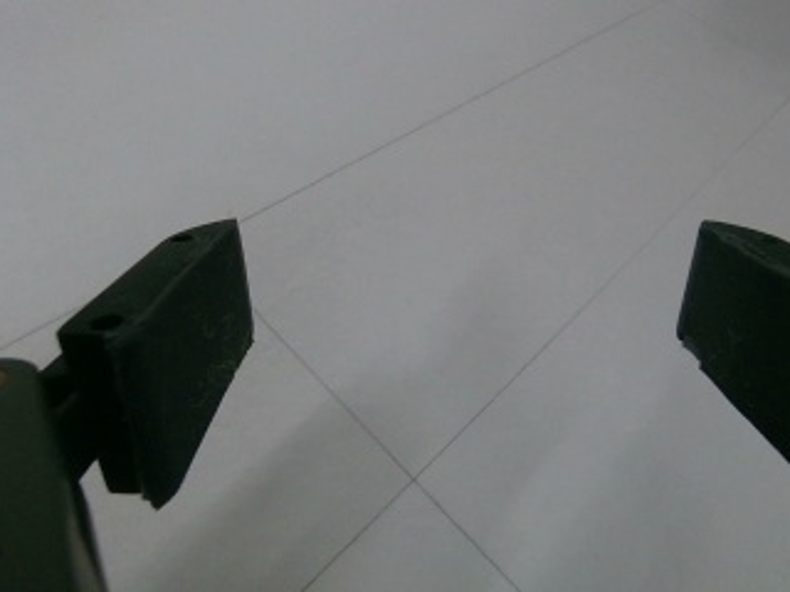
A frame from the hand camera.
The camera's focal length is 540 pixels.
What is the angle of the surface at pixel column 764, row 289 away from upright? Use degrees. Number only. 3
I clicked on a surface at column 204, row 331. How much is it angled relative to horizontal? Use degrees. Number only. 76
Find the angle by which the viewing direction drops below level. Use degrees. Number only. 55
